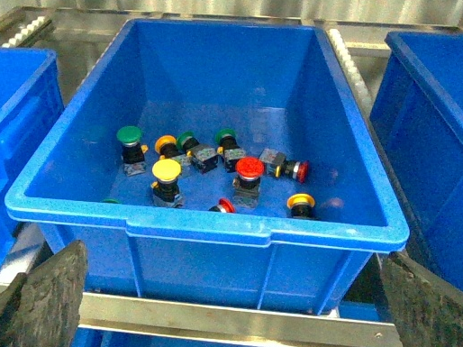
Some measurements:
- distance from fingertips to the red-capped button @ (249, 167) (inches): 17
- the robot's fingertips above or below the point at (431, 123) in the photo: below
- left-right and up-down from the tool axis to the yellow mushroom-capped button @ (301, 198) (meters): 0.14 right, 0.22 down
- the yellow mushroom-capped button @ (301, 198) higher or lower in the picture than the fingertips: higher
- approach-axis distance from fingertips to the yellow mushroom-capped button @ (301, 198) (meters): 0.36
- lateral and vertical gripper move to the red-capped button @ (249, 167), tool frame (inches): 3 right, 7 down
